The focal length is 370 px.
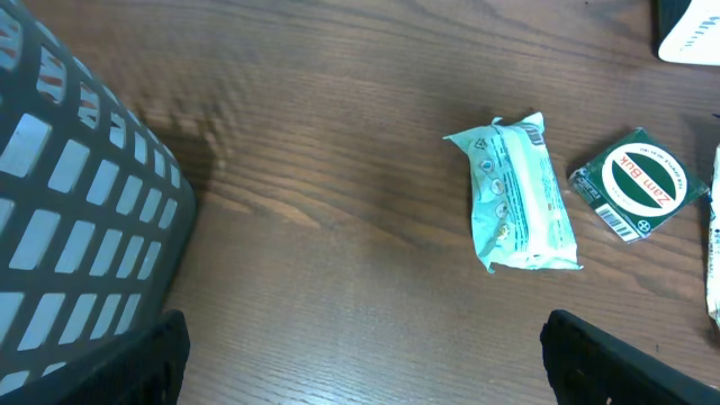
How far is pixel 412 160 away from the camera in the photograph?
1.013 feet

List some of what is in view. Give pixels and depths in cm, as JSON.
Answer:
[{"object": "mint packet", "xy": [518, 194], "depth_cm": 25.6}, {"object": "small green box", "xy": [632, 183], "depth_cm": 26.0}]

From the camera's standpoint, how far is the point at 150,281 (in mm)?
257

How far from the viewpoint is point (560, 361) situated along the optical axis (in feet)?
0.272

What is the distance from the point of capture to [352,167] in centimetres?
31.2

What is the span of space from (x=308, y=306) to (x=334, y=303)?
2.0 cm

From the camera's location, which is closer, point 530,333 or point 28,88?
point 28,88

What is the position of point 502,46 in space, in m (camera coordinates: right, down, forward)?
(0.127, -0.143, 0.332)

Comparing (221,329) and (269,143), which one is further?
(269,143)

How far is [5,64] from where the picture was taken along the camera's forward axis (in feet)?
0.437

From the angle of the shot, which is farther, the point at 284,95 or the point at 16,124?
the point at 284,95

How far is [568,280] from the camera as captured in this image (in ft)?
0.887

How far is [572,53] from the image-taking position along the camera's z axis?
12.76 inches

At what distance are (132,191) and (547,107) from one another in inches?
12.54

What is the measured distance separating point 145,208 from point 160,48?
22.4 cm

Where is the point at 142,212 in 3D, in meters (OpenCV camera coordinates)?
(-0.138, 0.005, 0.226)

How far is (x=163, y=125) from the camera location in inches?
13.45

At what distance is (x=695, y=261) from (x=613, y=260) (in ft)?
0.187
